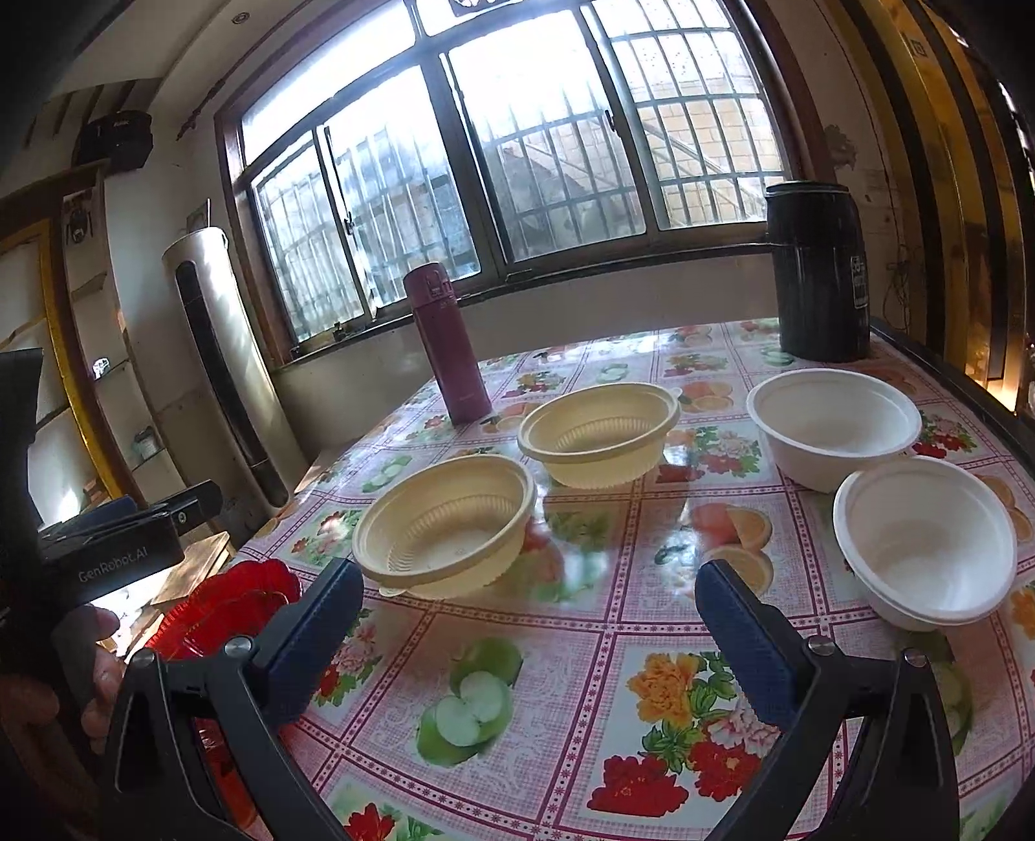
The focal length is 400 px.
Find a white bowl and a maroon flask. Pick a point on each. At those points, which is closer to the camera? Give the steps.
White bowl: at (828, 424), depth ~ 28.0 cm
Maroon flask: at (429, 290), depth ~ 47.4 cm
Compare the depths: 28.0 < 47.4
Closer to the camera: white bowl
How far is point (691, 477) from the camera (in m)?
0.305
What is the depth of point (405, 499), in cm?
32.9
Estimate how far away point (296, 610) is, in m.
0.079
